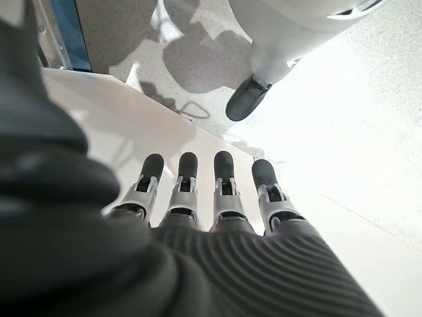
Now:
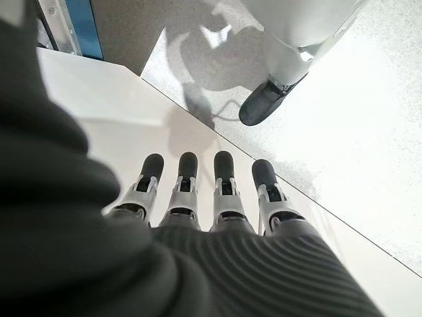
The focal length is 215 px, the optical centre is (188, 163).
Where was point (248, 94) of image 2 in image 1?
[232, 93]
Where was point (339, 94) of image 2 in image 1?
[313, 86]
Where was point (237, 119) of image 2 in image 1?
[225, 116]
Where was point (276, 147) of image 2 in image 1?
[262, 139]
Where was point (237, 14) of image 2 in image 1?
[215, 17]
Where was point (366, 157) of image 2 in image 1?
[341, 139]
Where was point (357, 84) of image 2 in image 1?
[327, 75]
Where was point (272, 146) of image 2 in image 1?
[258, 138]
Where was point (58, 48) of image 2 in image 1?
[48, 65]
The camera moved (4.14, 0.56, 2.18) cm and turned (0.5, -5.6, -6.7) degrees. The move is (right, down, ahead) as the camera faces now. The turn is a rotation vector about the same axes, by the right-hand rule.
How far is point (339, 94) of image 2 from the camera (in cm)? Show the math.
Match in image 1: (313, 86)
Lens distortion: small
Without the rotation = (313, 86) rotated by (-0.5, 5.6, 6.7) degrees = (351, 100)
Parallax in x = 351 - 339 = 12 px
Pixels from centre = 351 - 188 = 163 px
Depth = (focal length · move right - pixels from centre · move ahead) / parallax = (215 · 4.14 - 163 · 2.18) / 12 = (890.1 - 355.34) / 12 = 534.76 / 12 = 44.6 cm
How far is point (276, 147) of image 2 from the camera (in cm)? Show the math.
Match in image 1: (262, 139)
Lens distortion: small
Without the rotation = (262, 139) rotated by (-0.5, 5.6, 6.7) degrees = (289, 150)
Parallax in x = 289 - 276 = 13 px
Pixels from centre = 289 - 188 = 101 px
Depth = (focal length · move right - pixels from centre · move ahead) / parallax = (215 · 4.14 - 101 · 2.18) / 13 = (890.1 - 220.18) / 13 = 669.92 / 13 = 51.5 cm
